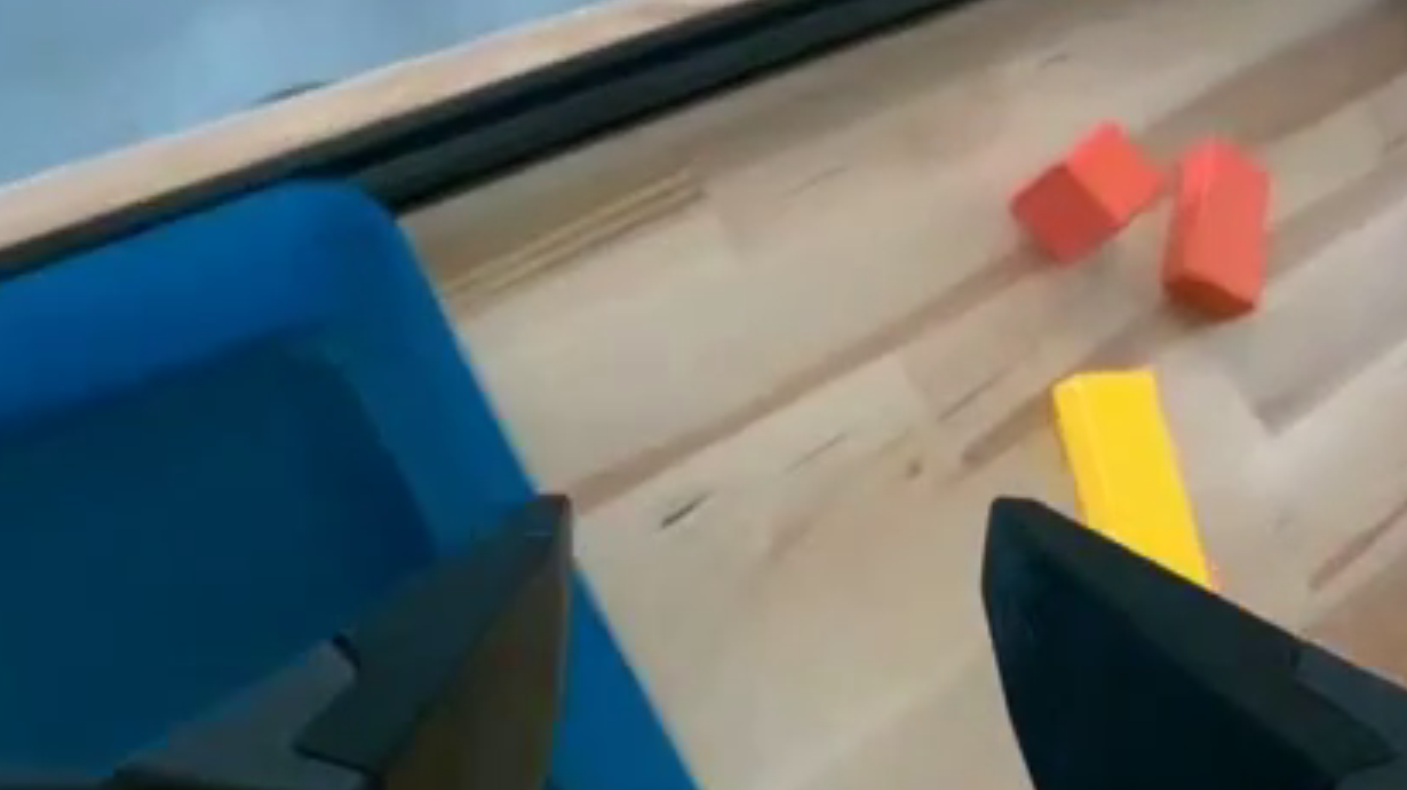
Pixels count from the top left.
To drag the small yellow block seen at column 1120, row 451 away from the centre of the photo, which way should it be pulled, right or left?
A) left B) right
B) right
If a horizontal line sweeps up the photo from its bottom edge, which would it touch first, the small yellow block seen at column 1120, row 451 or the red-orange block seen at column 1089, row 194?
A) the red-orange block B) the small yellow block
B) the small yellow block
